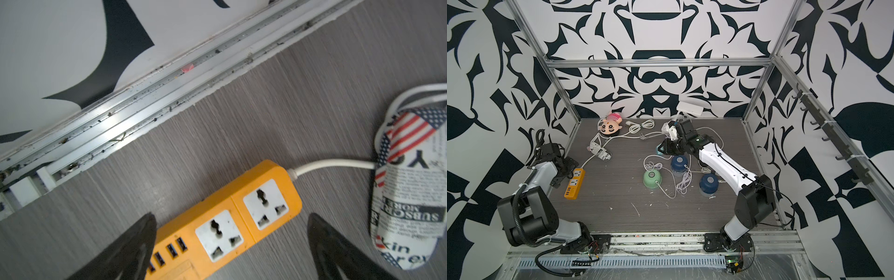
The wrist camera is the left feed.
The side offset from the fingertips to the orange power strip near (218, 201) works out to 0.008 meters to the left.
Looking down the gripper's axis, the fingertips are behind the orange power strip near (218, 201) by 0.033 meters.
